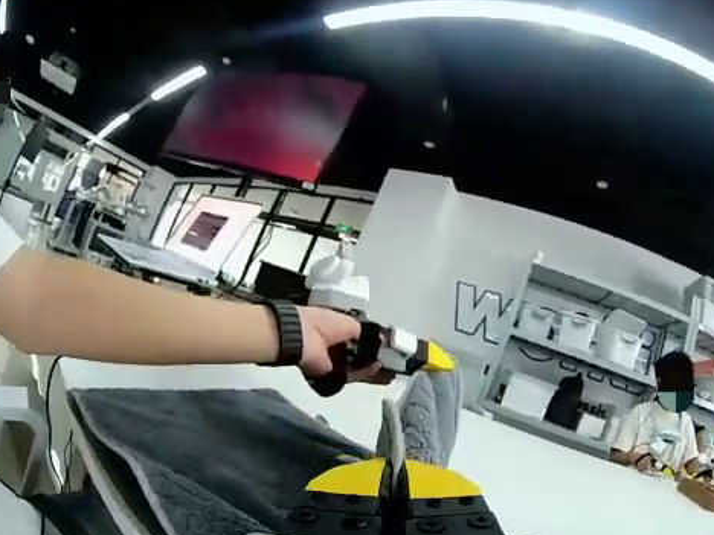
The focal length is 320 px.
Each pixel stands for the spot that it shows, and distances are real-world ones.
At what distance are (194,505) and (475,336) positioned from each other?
287.5 centimetres

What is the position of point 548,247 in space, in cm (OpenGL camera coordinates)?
(180.1, 24.3, -267.9)

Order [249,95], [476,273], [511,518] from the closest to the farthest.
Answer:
[511,518], [249,95], [476,273]

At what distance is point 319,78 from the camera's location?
2.699 ft

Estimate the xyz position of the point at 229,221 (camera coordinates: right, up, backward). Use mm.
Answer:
(-350, 134, -835)

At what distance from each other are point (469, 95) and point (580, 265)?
1833 mm

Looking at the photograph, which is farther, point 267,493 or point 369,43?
point 369,43

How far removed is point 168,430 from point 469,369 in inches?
82.79

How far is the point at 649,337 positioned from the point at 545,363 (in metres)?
1.117

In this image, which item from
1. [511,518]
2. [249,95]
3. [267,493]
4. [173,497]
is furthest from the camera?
[249,95]

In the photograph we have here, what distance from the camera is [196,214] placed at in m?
0.928

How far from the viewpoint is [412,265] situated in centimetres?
294.8

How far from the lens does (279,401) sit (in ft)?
1.480

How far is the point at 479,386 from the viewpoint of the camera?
193.9 cm

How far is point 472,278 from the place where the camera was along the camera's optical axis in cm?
289.5

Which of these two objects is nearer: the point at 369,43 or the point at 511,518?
the point at 511,518

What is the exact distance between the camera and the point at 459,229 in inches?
121.43

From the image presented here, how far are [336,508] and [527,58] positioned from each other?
7.964 feet

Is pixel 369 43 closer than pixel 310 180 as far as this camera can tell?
No

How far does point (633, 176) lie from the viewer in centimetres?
182.1

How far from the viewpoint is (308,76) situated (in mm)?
831

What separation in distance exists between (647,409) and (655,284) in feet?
6.503

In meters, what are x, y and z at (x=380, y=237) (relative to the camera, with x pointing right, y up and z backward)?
(0.230, 0.302, -3.166)
